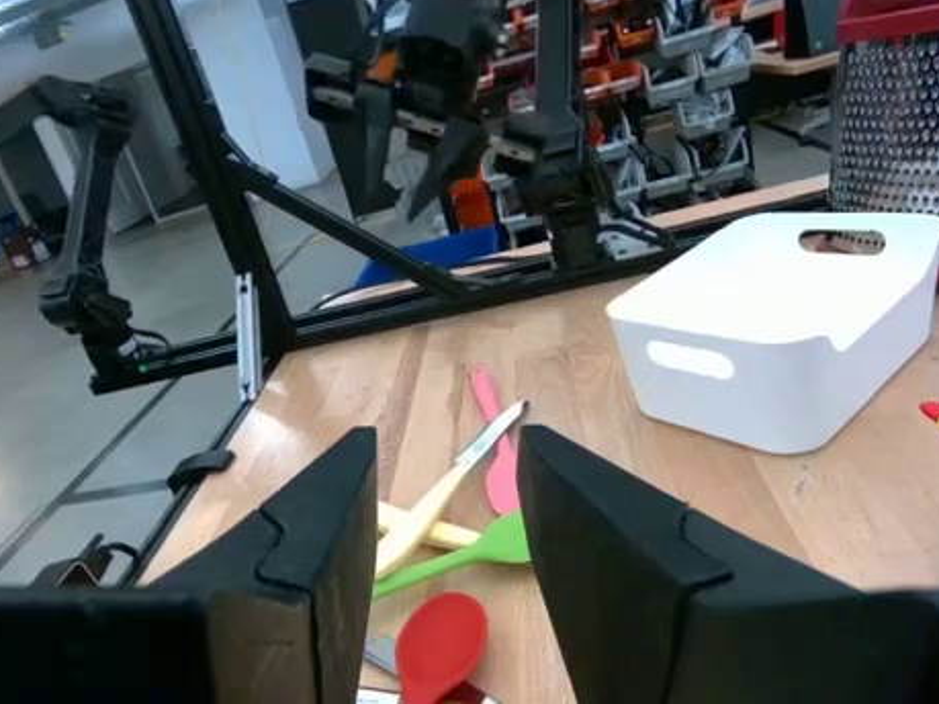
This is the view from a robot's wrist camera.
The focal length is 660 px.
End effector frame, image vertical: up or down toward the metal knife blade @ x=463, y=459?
down
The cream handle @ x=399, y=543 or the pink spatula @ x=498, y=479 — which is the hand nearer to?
the cream handle
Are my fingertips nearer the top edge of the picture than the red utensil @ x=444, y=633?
yes
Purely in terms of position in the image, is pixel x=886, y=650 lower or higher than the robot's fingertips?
lower
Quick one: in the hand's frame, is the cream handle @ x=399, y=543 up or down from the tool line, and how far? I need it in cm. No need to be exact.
19 cm down
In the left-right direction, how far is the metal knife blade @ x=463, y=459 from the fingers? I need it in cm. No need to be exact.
5 cm right
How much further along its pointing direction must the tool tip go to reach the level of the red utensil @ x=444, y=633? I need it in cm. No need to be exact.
16 cm
